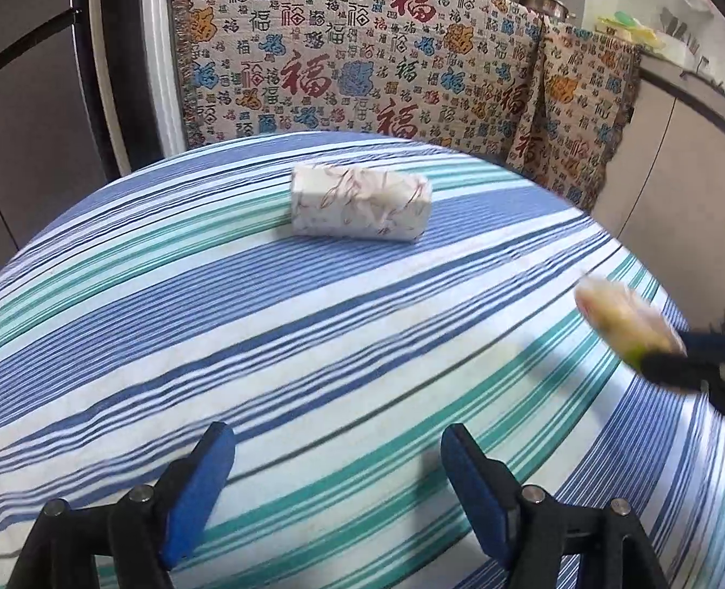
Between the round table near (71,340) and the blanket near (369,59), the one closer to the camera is the round table.
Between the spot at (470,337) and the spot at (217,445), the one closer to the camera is the spot at (217,445).
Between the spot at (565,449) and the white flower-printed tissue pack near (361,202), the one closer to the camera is the spot at (565,449).
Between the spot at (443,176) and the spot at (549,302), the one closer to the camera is the spot at (549,302).
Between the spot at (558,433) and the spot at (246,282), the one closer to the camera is the spot at (558,433).
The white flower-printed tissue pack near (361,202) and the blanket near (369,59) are 67.6 cm apart.
